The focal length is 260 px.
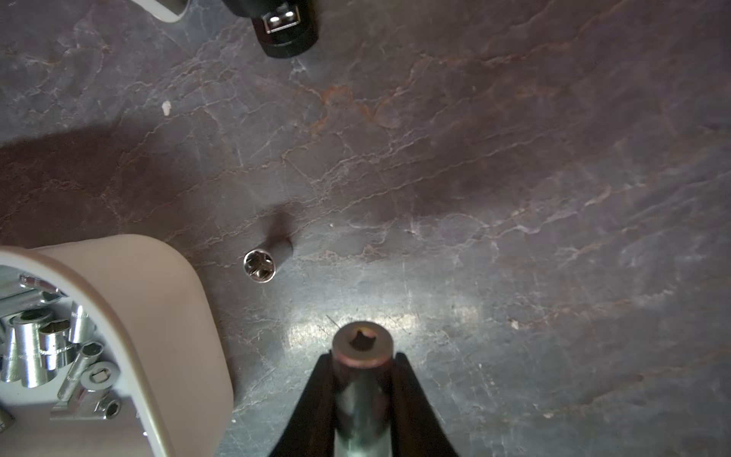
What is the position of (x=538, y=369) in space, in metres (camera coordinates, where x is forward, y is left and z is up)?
(0.159, -0.110, -0.084)

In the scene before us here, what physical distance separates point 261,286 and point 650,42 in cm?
23.4

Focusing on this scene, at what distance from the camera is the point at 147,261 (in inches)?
5.21

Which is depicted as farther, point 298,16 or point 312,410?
point 298,16

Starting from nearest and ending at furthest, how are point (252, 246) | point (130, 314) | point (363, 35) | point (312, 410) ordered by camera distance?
point (312, 410), point (130, 314), point (363, 35), point (252, 246)

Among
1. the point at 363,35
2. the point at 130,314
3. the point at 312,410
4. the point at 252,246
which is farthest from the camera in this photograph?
the point at 252,246

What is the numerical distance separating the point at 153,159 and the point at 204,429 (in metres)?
0.15

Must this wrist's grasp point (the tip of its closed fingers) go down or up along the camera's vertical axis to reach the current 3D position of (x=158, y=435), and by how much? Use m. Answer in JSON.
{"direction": "down", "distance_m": 0.032}

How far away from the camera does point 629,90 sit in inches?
4.88

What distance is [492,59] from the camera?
12.7 cm

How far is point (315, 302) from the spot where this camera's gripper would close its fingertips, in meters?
0.07

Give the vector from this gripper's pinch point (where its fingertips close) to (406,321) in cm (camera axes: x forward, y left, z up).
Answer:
(6.4, -2.7, -0.5)

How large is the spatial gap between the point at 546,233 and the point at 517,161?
4.1 cm

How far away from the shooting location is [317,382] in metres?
0.08

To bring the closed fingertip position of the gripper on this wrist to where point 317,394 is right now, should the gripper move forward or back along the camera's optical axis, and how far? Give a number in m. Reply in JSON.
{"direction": "back", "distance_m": 0.022}

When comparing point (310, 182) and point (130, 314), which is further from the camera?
point (310, 182)

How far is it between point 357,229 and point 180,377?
112mm

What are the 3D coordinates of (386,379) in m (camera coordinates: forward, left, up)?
(0.083, -0.008, -0.047)

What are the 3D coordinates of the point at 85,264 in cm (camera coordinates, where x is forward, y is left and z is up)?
(10.6, 11.4, -1.5)

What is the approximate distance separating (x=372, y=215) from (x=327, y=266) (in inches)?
1.60

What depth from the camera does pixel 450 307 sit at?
0.508 feet

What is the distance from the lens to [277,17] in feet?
0.40

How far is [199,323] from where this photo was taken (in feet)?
0.49

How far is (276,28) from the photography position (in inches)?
4.85

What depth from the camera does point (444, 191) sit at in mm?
142

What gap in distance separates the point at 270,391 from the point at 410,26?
0.741ft

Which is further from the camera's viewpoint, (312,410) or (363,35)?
(363,35)
